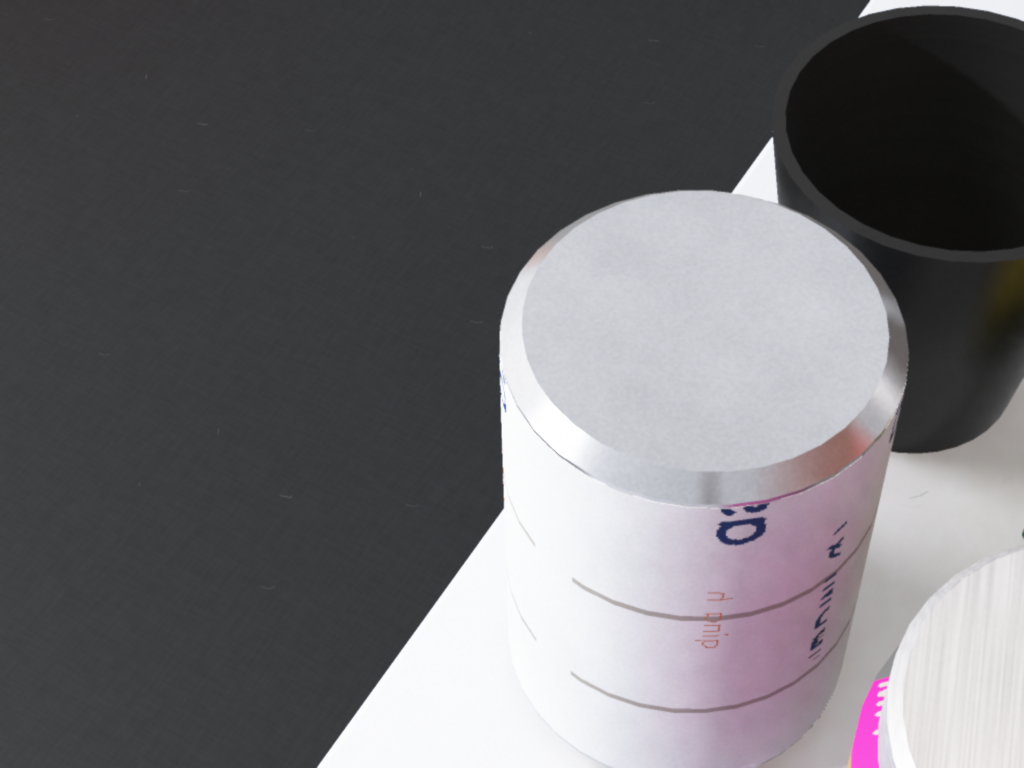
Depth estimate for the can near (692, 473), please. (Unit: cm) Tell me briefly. Depth: 33.8cm.
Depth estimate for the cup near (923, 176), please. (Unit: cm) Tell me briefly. Depth: 48.2cm.
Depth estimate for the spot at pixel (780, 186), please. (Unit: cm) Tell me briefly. Depth: 43.3cm.
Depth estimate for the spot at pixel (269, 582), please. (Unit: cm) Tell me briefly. Depth: 135.8cm.
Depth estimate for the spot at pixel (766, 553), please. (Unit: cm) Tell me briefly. Depth: 35.3cm.
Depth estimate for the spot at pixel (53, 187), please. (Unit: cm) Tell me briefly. Depth: 159.4cm.
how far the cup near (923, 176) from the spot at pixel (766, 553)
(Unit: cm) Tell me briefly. 16.2cm
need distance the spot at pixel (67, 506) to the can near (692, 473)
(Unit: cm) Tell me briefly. I get 111.9cm.
